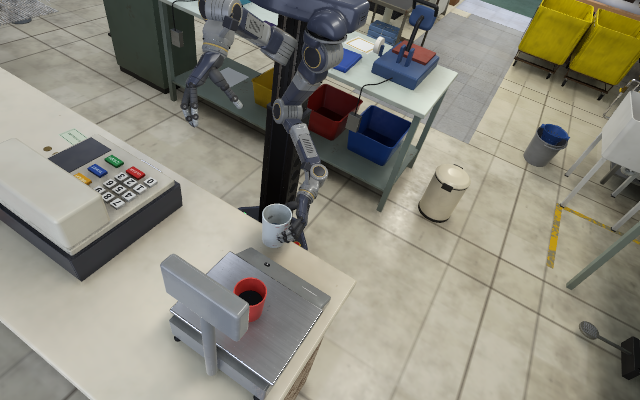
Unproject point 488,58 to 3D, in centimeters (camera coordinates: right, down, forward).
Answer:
(231.0, -194.0, 518.1)

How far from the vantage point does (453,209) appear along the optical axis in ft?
8.93

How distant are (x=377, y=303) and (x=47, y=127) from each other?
182.3 centimetres

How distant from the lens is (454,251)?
2.62 metres

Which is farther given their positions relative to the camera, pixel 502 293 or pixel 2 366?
pixel 502 293

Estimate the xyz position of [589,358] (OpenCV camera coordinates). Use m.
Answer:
(1.576, 0.927, 2.210)

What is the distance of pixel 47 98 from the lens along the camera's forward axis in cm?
158.6

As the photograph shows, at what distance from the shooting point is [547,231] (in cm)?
292.0

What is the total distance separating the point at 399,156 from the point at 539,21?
3.65 metres

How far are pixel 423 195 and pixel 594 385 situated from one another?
1.48 m

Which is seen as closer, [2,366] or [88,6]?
[2,366]

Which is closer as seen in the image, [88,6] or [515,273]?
[515,273]

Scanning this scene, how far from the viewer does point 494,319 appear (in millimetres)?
2287

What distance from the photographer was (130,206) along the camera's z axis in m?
1.11

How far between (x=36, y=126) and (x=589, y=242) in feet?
11.62

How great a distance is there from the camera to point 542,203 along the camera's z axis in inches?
124.12

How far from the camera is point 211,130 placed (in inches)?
121.63

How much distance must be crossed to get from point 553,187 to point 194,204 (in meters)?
3.21

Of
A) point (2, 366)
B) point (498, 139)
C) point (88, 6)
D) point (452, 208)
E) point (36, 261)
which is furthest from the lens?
point (88, 6)

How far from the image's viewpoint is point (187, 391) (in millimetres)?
913

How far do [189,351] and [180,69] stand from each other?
115.94 inches

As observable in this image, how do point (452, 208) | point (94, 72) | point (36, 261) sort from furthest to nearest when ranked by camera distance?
point (94, 72) → point (452, 208) → point (36, 261)

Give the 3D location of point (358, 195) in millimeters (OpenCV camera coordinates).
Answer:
(290, -34, 2845)
